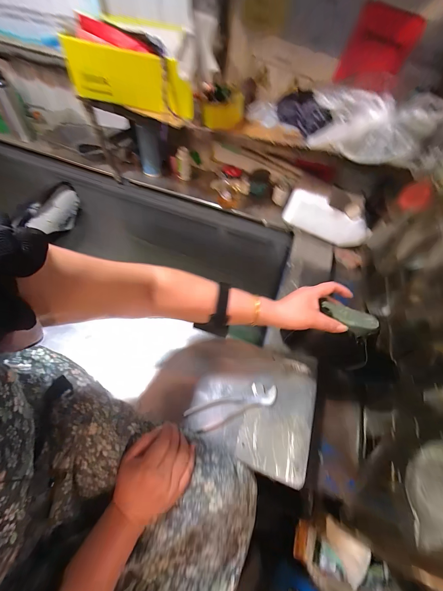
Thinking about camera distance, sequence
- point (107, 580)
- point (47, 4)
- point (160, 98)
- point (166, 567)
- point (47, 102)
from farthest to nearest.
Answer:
point (47, 102) > point (47, 4) > point (160, 98) > point (166, 567) > point (107, 580)

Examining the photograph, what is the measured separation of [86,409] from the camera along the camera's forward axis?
40.2 cm

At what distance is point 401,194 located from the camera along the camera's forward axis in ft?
2.08

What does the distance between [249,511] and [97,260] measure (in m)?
0.48

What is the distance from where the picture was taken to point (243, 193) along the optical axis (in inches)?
36.35

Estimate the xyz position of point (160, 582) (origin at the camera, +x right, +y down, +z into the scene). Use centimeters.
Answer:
(-9.6, 45.0, 37.3)

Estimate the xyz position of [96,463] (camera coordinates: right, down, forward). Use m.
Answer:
(-0.188, 0.253, 0.357)

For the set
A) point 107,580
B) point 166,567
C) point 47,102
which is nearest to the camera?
point 107,580

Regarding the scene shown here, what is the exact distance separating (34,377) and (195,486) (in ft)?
1.03

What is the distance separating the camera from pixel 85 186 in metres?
0.91

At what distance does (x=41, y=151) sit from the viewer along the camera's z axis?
0.97 metres

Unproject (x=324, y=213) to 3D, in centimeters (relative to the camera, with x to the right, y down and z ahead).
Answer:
(33.2, -26.5, 76.3)

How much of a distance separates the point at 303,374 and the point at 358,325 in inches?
7.00

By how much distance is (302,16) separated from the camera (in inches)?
22.80

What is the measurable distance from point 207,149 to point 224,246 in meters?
0.42

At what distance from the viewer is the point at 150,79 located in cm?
57.8

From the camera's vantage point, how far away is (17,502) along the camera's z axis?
0.23 metres

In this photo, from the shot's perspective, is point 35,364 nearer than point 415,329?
Yes

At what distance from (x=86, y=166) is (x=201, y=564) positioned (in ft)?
3.95

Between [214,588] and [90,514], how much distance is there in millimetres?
251

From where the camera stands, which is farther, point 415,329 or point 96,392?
point 415,329

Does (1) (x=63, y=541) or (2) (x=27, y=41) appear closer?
(1) (x=63, y=541)

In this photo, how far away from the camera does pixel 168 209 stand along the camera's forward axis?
34.72 inches
